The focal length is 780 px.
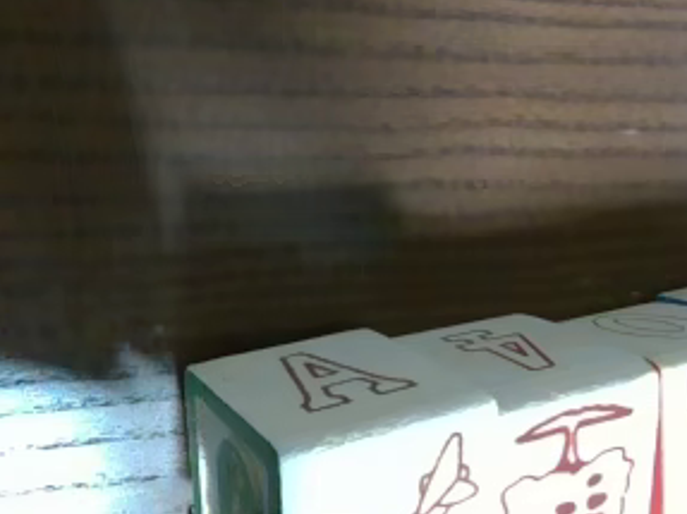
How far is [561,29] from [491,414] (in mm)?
61

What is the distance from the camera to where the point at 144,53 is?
0.308 feet

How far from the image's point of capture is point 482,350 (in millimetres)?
118

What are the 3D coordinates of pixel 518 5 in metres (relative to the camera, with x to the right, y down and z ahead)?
(0.024, -0.036, 0.119)

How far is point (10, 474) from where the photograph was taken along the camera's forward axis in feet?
0.339

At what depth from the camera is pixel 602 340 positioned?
4.88 inches

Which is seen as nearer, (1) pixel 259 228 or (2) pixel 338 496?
(2) pixel 338 496

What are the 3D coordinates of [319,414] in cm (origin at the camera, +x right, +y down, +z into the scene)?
(-0.3, 1.9, 9.5)

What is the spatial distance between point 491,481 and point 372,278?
3.6 centimetres

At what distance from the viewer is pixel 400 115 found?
0.116m

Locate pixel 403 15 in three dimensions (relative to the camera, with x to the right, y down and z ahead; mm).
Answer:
(8, -33, 110)

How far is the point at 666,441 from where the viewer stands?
116mm

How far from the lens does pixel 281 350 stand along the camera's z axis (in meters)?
0.115

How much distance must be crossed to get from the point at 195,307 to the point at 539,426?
48mm

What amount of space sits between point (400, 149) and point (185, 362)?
0.146ft

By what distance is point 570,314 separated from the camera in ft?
0.485

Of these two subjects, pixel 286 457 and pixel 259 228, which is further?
pixel 259 228

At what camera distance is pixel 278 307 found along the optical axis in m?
0.116
